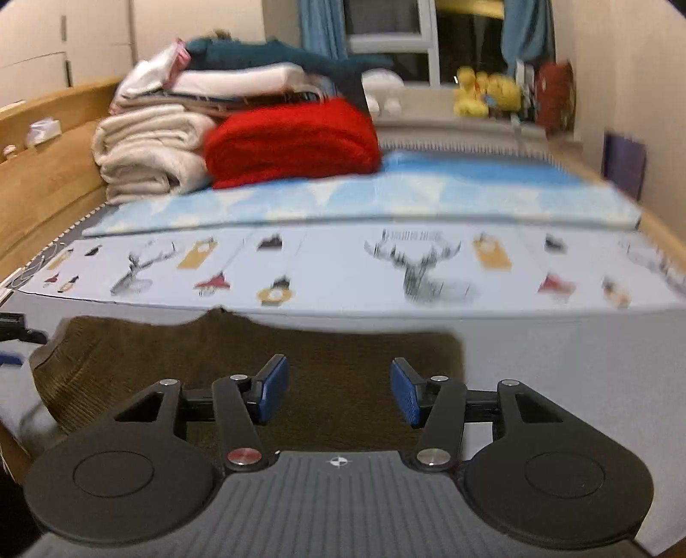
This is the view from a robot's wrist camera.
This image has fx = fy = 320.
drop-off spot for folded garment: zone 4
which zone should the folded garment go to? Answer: The folded garment should go to zone 4.
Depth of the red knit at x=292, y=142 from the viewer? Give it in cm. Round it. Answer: approximately 88 cm
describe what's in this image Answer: A gripper with blue-tipped fingers is over a bed where a brown garment is laid out, with a pile of folded blankets and fabric behind it and yellow plush toys near the window.
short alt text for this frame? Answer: Gripper above brown garment on bed
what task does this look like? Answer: It looks like handling or folding a brown garment on a bed.
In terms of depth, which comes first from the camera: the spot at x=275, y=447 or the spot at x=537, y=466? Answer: the spot at x=537, y=466
